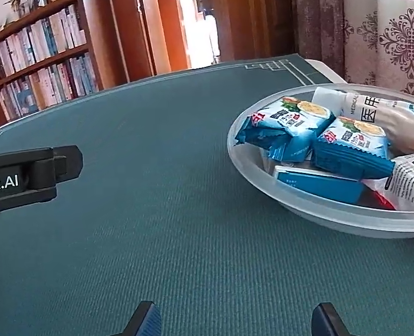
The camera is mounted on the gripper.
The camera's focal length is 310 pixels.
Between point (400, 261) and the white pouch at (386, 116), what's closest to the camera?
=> point (400, 261)
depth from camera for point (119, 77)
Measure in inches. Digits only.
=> 56.0
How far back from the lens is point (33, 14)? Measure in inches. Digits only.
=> 46.2
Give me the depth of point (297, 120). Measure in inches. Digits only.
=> 7.8
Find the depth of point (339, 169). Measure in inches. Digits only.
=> 7.0
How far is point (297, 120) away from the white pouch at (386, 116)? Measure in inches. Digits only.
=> 3.7
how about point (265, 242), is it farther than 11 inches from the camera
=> No.
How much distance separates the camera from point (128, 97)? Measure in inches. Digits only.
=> 20.4
